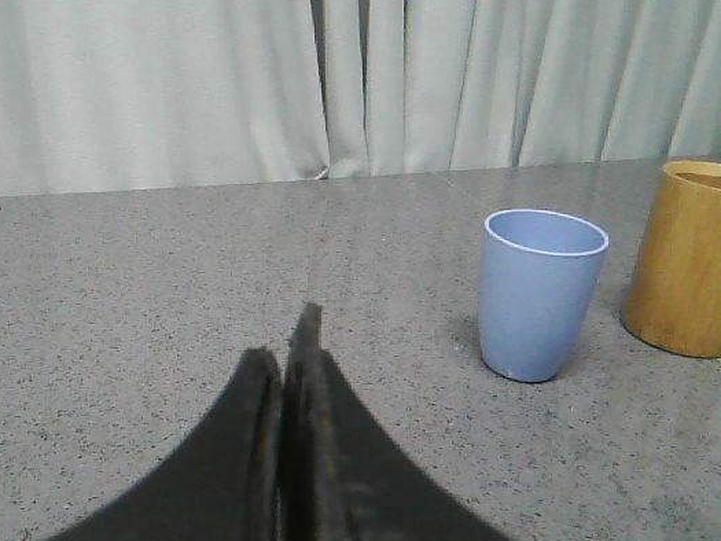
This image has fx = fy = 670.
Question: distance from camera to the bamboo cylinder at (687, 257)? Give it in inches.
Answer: I'd say 19.0 inches.

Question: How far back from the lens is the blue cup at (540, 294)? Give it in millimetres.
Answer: Looks like 432 millimetres.

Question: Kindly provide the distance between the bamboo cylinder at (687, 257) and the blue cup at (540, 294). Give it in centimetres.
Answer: About 13.4 centimetres, straight-line.

